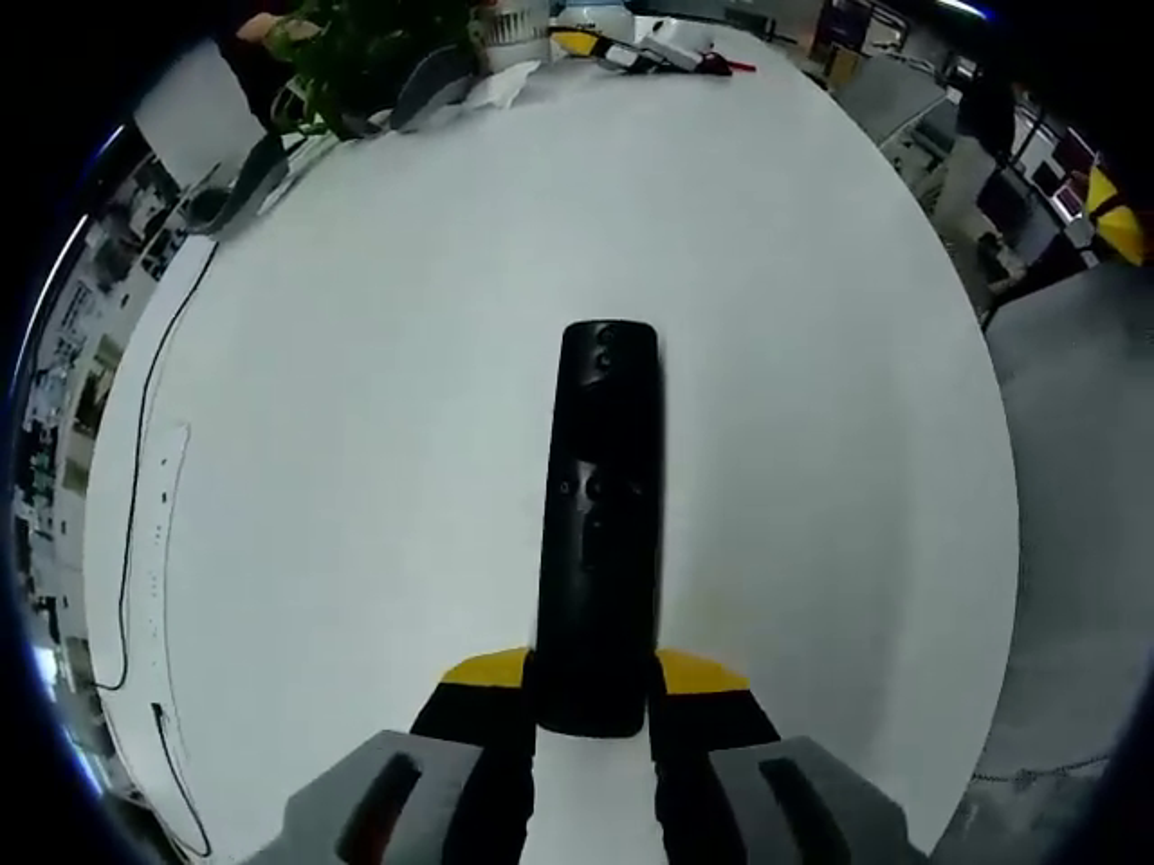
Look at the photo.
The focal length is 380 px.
The span of the long black remote control from edge to edge is 3.5 centimeters.
